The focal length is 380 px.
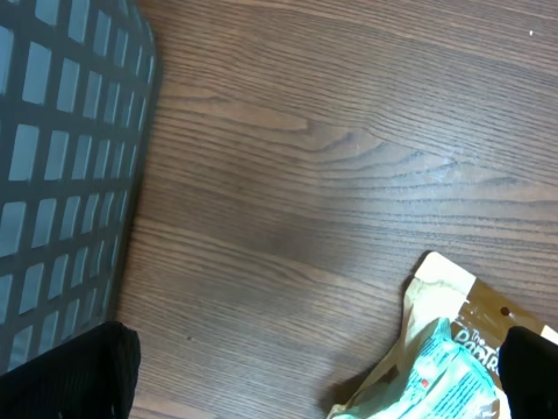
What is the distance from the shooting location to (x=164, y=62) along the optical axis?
33.8 cm

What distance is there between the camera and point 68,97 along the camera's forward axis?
209 millimetres

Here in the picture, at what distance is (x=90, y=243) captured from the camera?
27.4cm

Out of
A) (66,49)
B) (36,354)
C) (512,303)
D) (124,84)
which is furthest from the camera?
(512,303)

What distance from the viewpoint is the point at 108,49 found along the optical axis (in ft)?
0.783

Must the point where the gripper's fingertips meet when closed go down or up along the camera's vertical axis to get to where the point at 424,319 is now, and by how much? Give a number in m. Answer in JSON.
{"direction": "down", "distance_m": 0.056}

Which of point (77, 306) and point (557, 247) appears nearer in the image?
point (77, 306)

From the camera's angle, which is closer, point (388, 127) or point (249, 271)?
point (388, 127)

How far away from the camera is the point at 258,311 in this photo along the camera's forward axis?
34.3cm

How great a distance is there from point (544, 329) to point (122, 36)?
15.14 inches

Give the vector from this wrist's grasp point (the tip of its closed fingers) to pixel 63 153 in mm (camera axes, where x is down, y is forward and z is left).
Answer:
(-65, 123, 126)

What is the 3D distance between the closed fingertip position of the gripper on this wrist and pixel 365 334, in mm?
259

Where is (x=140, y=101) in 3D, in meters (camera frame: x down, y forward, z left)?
(-0.084, 0.305, 0.107)

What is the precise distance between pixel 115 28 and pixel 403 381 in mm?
311

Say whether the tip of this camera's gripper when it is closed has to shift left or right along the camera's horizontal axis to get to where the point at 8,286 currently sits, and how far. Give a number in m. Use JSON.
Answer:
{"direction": "left", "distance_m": 0.140}

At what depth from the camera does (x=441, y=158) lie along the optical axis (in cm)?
31.1

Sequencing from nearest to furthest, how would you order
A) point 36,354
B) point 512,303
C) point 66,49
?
1. point 66,49
2. point 36,354
3. point 512,303

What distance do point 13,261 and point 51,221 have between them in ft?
0.102

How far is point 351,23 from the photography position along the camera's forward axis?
1.029 ft

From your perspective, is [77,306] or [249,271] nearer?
[77,306]

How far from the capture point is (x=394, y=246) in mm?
322

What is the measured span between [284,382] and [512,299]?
0.712ft

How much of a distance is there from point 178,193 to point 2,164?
17.2cm

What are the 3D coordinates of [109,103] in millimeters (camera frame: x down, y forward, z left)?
(-69, 256, 109)

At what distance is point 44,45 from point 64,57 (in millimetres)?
16

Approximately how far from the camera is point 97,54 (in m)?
0.227

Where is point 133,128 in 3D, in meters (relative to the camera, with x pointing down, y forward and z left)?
(-0.063, 0.305, 0.112)
